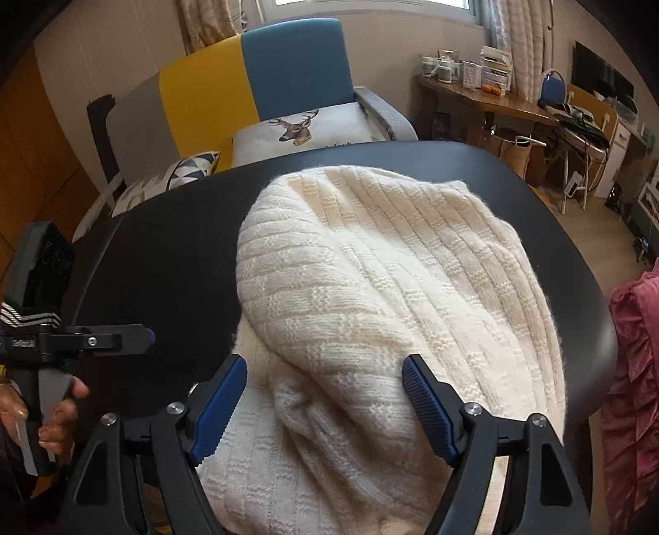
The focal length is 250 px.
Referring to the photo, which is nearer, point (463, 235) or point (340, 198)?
point (463, 235)

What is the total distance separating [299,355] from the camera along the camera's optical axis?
0.449 ft

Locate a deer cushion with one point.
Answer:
(305, 128)

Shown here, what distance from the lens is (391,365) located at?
0.12 m

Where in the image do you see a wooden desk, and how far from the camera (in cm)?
[486,99], 60.9 cm

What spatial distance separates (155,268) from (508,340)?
45.5 cm

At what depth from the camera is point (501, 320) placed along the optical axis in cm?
16.4

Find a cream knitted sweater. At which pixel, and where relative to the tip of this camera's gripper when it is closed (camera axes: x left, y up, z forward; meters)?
(387,288), offset (-0.043, 0.033, 0.046)

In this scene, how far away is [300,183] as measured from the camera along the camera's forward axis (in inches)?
10.73

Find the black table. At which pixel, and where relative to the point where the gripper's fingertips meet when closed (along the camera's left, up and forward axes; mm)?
[165,247], offset (275, 99, 234)

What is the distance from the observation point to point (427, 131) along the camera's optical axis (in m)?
1.10

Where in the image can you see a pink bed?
(634, 371)

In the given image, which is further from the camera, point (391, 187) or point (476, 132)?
point (476, 132)

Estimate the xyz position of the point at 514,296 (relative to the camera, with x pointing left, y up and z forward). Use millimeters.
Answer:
(-156, -11, 166)

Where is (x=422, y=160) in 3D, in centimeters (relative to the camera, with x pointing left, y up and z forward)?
(-17.8, 22.9, 40.2)

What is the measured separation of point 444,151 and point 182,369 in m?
0.57

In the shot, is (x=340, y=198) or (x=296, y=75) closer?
(x=340, y=198)

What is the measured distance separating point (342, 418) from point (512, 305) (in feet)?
0.52

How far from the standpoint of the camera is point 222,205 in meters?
0.40

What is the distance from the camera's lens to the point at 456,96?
66.7 cm

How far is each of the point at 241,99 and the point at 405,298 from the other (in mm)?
999

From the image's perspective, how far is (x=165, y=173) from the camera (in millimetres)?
765
